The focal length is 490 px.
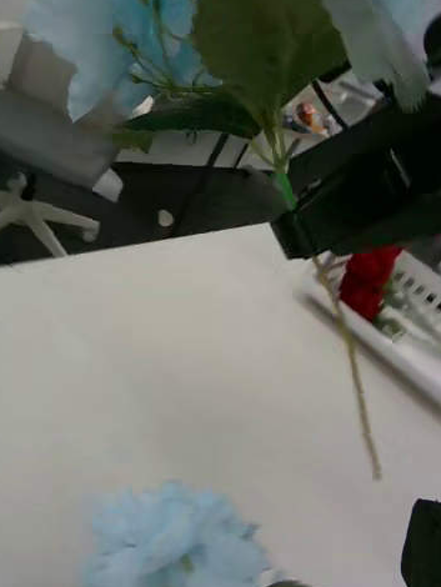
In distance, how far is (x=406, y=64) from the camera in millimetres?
182

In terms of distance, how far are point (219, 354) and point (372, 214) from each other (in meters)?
0.424

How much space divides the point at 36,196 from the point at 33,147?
702 millimetres

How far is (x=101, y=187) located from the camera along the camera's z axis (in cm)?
234.6

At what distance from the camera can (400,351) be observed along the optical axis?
35.04 inches

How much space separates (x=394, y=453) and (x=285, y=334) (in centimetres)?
22.0

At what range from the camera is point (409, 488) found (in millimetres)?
612

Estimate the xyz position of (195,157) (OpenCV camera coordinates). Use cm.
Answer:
(-17.0, -91.9, 327.7)

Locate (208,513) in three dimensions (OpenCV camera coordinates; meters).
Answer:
(-0.008, 0.128, 0.289)

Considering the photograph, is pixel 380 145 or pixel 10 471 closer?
pixel 380 145

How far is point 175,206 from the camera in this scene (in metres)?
2.732

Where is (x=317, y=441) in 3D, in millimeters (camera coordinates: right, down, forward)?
(115, 176, 596)

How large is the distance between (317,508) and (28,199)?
5.213 feet

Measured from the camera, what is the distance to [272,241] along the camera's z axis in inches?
40.97

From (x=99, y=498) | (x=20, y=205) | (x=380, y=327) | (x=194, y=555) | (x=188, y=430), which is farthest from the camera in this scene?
(x=20, y=205)

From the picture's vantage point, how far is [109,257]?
0.685 m

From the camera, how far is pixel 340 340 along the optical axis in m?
0.831

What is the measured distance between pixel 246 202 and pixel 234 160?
20.80 inches

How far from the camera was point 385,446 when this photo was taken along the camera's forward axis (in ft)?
2.160

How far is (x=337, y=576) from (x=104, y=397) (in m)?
0.271

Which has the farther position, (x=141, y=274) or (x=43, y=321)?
(x=141, y=274)

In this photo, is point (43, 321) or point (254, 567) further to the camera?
point (43, 321)

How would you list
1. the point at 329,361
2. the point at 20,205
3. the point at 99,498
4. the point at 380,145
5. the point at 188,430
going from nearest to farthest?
the point at 380,145, the point at 99,498, the point at 188,430, the point at 329,361, the point at 20,205
